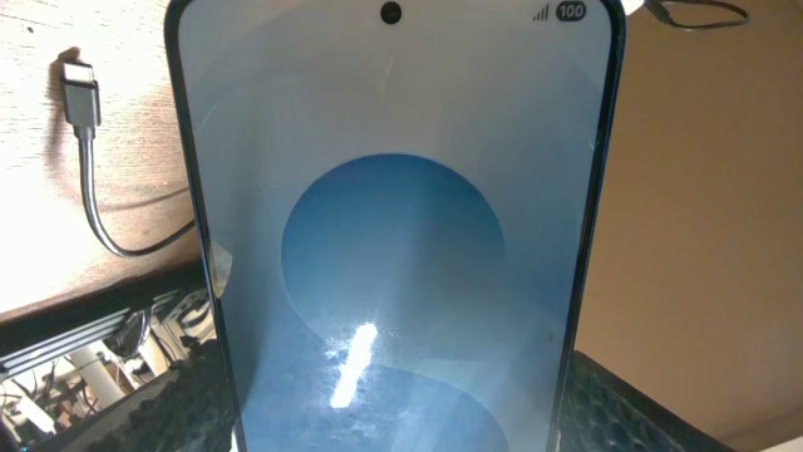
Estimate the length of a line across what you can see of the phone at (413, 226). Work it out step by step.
Real size ≈ 7.7 cm
Opposite edges: (198, 226), (592, 226)
Size in the image = 592 - 198 = 394 px
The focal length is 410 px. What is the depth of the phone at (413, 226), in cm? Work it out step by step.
Depth = focal length × real size / size in the image = 410 × 7.7 / 394 = 8.0 cm
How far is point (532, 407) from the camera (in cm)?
9.4
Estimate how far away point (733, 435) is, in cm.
76.4
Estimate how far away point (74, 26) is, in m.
0.133
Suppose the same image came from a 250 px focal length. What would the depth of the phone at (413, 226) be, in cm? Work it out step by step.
Depth = focal length × real size / size in the image = 250 × 7.7 / 394 = 4.9 cm
